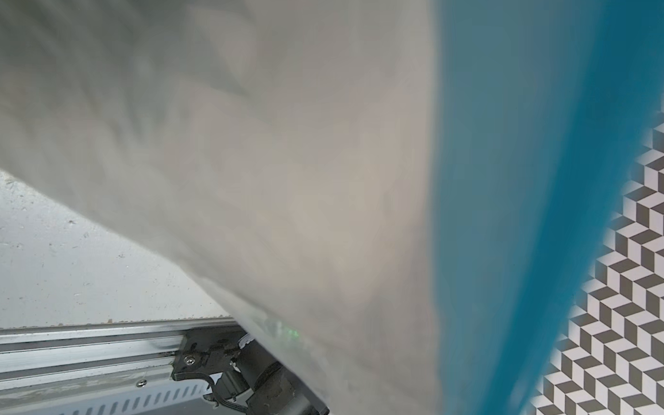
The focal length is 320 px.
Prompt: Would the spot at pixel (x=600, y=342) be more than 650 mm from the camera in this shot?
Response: no

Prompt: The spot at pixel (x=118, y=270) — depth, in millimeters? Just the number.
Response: 337

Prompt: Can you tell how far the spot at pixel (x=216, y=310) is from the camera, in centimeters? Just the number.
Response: 43.3

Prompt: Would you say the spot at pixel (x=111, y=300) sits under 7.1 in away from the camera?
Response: no

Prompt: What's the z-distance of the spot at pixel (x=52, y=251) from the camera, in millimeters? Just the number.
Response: 298

